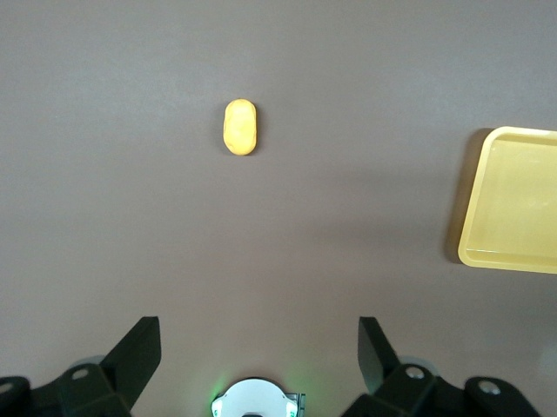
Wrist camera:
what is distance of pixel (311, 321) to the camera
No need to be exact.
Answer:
27 inches
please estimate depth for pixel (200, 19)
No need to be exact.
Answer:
22 inches
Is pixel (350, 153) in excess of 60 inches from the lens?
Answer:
no
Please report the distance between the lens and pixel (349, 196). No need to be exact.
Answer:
25 inches
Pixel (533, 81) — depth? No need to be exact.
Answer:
23 inches
